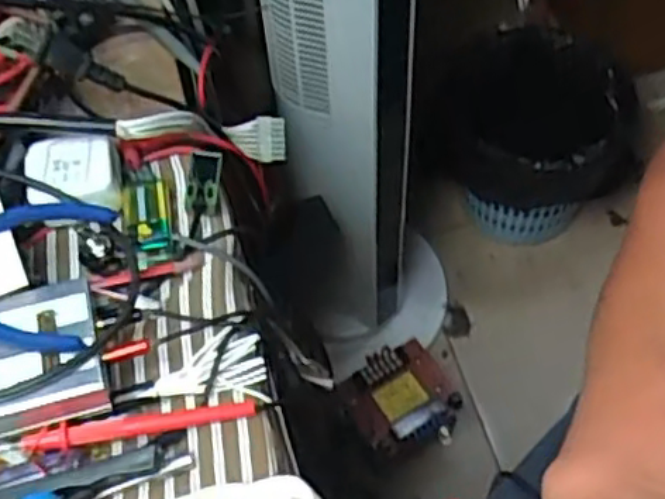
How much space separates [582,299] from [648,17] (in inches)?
18.42

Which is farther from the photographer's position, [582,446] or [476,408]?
[476,408]

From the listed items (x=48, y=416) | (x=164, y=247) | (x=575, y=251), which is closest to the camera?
(x=48, y=416)

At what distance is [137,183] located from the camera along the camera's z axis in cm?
47.9

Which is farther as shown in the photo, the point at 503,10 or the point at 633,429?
the point at 503,10

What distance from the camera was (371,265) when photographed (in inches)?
40.03

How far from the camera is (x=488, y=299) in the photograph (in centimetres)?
119.4

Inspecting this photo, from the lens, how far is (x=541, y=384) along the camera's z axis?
44.14 inches

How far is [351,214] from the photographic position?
0.922 meters

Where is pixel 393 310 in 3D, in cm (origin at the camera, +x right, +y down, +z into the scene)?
(8.7, 8.6, 117.4)

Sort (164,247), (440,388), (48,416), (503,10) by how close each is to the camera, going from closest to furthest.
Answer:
(48,416), (164,247), (440,388), (503,10)

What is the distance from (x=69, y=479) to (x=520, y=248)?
3.087 ft

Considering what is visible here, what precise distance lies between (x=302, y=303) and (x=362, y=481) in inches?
9.15

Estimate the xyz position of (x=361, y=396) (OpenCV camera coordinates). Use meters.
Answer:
(0.035, 0.179, 1.018)

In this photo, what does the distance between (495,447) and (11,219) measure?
81.2 cm

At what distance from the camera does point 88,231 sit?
0.458m

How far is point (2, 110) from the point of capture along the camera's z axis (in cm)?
47.5

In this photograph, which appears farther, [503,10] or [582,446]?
[503,10]

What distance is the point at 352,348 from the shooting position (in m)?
1.130

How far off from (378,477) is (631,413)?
77.6 centimetres

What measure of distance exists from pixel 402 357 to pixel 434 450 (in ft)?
0.463

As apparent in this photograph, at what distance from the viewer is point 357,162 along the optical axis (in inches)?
34.36

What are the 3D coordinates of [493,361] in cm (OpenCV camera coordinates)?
(22.4, 15.5, 114.9)
